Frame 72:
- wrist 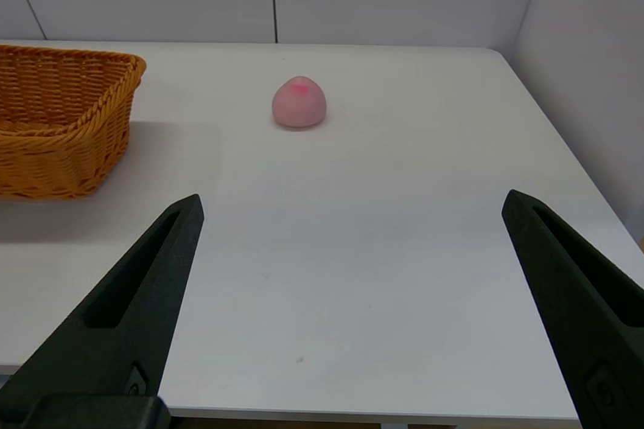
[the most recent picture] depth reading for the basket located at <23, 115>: 0.47 meters.
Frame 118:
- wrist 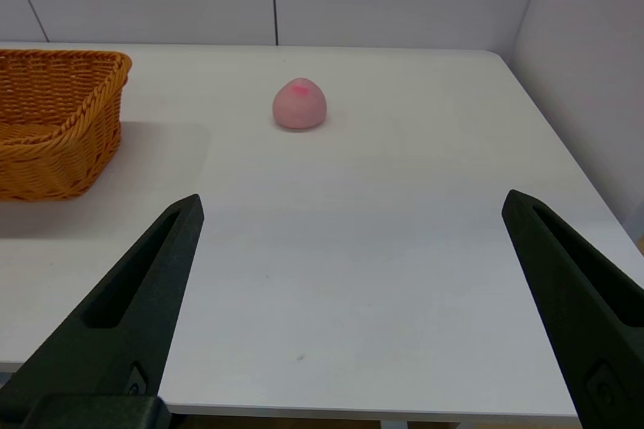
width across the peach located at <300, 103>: 0.06 meters.
